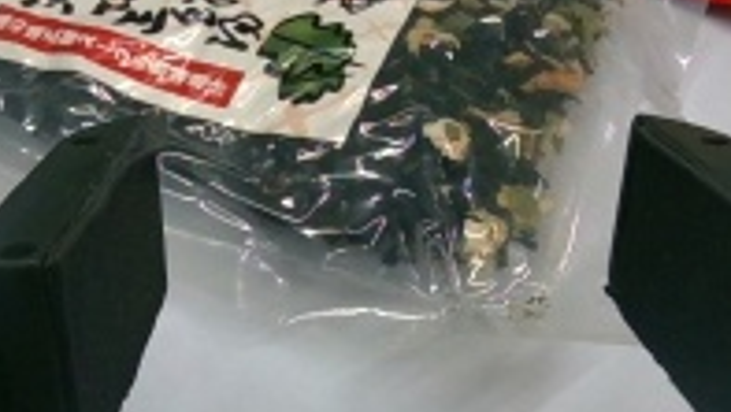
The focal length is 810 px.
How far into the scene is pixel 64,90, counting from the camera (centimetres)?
Somewhere near 20.8 centimetres.
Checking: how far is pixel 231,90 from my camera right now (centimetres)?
Maybe 21.3 centimetres.
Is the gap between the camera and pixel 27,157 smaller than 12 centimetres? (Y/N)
N
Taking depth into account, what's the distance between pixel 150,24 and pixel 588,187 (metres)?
0.130 metres
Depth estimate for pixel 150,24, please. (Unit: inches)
Roughly 9.0 inches from the viewpoint.
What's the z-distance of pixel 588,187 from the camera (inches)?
Close to 8.6 inches.
